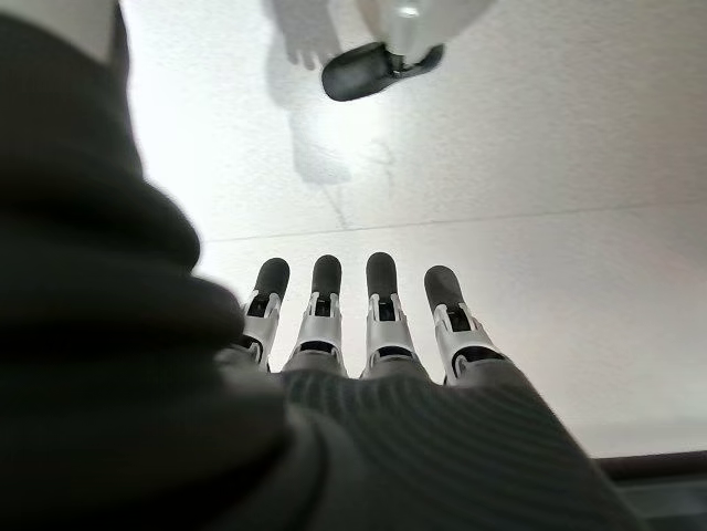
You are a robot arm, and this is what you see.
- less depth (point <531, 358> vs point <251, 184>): point <251, 184>
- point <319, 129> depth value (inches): 19.6
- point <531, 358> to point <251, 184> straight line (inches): 27.6
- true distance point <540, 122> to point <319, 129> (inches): 12.9
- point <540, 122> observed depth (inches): 19.1
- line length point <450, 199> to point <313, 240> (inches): 9.6
